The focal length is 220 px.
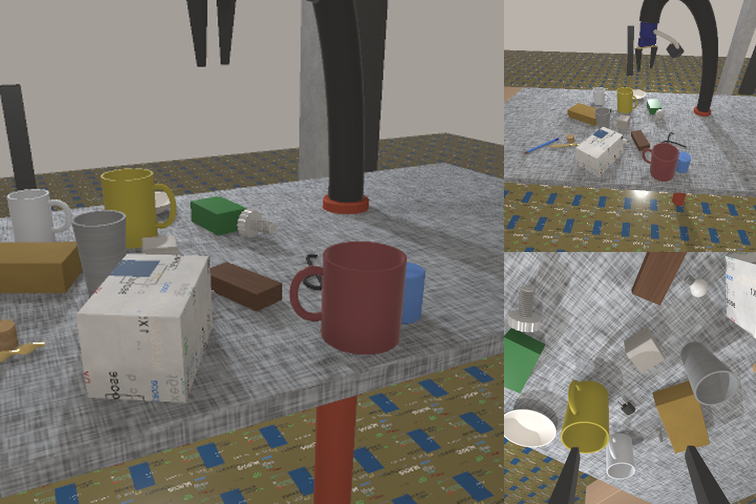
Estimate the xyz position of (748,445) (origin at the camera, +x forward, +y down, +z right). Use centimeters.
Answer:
(61.5, 18.2, 31.9)

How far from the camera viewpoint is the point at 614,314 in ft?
1.224

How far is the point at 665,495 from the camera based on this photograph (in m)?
0.743

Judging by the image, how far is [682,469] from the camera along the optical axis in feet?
2.169

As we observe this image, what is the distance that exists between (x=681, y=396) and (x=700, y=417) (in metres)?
0.074

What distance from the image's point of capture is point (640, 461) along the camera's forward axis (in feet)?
2.034

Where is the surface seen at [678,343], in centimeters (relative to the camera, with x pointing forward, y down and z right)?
(41.6, -6.4, 9.0)

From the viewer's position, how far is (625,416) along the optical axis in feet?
1.685

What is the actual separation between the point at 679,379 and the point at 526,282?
32.9cm

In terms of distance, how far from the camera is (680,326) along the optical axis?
0.396 meters

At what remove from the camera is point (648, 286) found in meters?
0.329

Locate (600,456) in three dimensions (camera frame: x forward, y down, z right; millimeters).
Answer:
(594, 212, -80)

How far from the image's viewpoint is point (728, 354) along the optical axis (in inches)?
17.30

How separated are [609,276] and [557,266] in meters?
0.078

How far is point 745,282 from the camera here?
0.993 feet
